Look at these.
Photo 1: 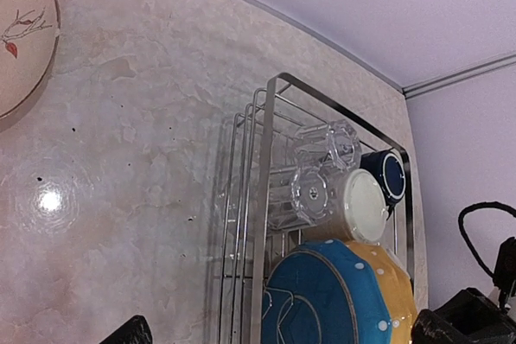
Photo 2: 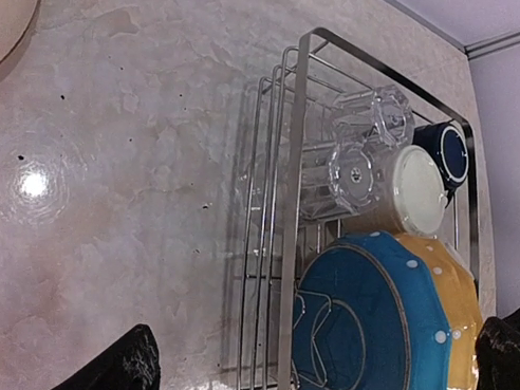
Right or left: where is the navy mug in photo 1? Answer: right
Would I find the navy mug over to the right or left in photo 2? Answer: right
